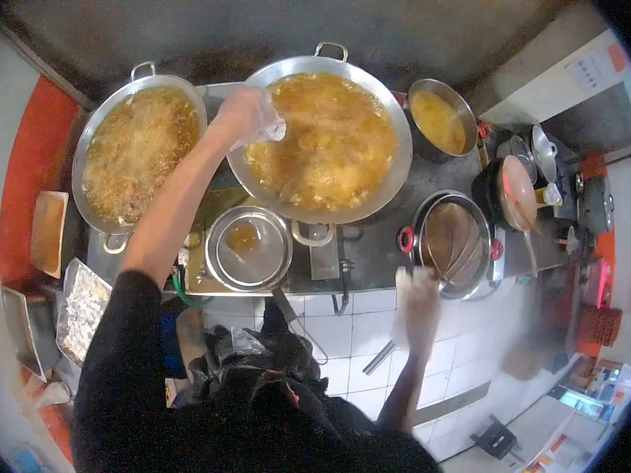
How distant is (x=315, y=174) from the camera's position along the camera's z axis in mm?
574

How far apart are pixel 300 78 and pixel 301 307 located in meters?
1.205

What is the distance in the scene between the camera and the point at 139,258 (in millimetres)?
229

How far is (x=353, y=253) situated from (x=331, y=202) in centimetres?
28.4

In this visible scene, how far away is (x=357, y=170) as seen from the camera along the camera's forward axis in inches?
23.33

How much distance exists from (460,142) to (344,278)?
769 mm

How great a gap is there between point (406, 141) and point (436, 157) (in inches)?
14.19

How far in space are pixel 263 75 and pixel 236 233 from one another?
0.477 meters

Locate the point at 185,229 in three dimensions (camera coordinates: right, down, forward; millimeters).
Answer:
(-174, -8, 293)

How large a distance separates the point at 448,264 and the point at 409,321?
0.343m

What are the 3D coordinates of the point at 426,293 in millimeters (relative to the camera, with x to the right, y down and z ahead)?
(212, 109, 421)

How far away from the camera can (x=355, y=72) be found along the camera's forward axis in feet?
1.941

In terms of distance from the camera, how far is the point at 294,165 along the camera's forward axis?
568 mm

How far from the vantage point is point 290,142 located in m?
0.567

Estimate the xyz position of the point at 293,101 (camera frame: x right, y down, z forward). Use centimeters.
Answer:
(-5.4, -36.0, 57.6)

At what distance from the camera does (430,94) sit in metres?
0.819

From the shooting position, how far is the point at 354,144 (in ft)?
1.948

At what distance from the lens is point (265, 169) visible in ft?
1.834
